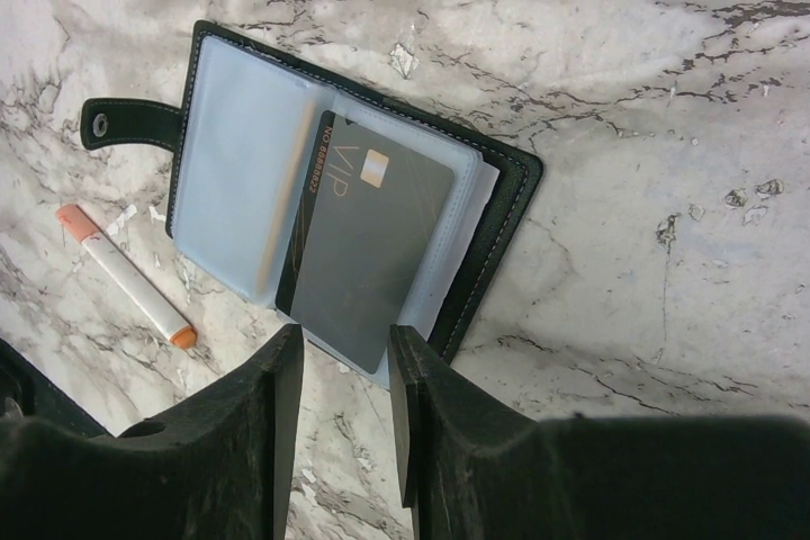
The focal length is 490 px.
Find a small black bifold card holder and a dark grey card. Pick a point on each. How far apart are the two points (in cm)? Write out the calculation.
Small black bifold card holder: at (264, 113), depth ≈ 18.4 cm
Dark grey card: at (377, 188), depth ≈ 16.5 cm
Difference in the image plane ≈ 5.3 cm
Depth difference = 18.4 - 16.5 = 1.9 cm
Straight-line distance = √(difference in the image plane² + depth difference²) = √(5.3² + 1.9²) = 5.6 cm
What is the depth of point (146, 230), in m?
0.263
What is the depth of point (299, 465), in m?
0.241
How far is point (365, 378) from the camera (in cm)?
20.6
